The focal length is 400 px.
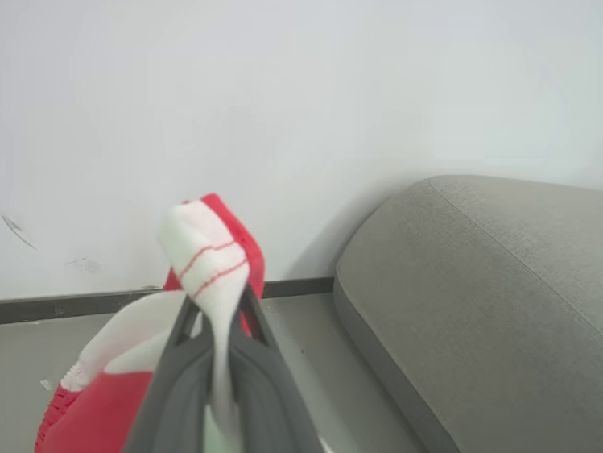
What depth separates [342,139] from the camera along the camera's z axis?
588 millimetres

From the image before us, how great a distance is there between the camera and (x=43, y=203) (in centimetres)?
42.1

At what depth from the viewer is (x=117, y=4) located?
1.094ft

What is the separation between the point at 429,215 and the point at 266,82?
0.991 feet

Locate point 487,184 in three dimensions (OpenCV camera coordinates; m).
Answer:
(0.276, -0.063, 0.650)

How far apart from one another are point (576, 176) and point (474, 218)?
0.62 metres

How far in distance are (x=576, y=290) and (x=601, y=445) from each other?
0.523ft

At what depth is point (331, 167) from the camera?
0.62m

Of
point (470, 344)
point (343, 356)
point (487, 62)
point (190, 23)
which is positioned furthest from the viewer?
point (343, 356)

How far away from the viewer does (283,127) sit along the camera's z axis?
1.721 feet

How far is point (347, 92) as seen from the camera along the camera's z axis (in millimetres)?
534

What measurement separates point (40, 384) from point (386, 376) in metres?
0.52

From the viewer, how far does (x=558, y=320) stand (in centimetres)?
48.3

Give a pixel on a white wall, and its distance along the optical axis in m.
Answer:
[34, 97], 0.345 m

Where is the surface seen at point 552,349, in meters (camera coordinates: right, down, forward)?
(0.273, 0.135, 0.478)

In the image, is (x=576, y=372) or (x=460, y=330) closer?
(x=576, y=372)

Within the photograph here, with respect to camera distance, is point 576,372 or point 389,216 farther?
point 389,216

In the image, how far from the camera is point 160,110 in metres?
0.42
